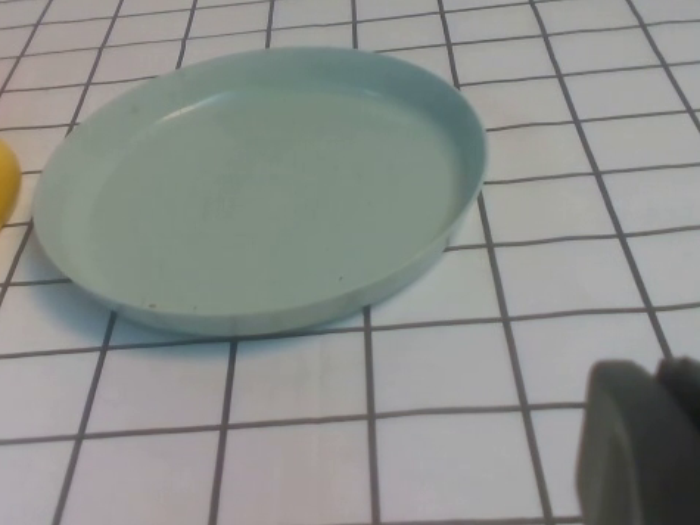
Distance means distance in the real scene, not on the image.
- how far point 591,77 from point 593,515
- Around 13.7 inches, point to point.
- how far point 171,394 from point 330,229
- Around 3.8 inches, point to point.
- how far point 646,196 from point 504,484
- Around 5.8 inches, point to point.
